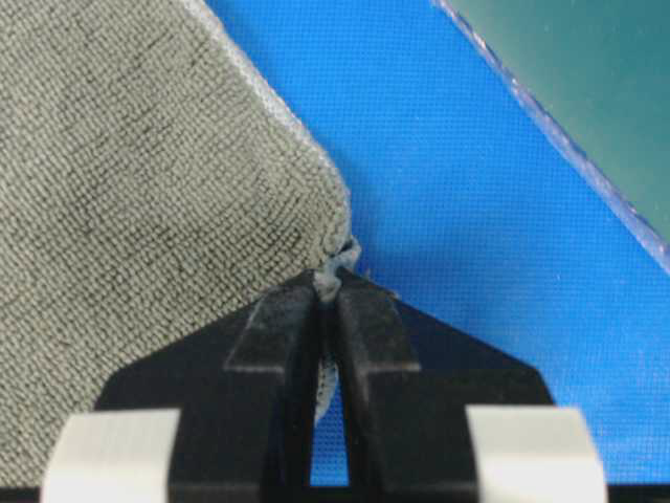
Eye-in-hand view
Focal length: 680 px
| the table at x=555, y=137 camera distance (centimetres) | 17 |
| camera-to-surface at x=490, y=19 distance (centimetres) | 17 |
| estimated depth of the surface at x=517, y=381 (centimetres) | 9 |
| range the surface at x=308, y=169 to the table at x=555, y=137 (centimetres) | 6 |
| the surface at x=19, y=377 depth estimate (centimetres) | 17 |
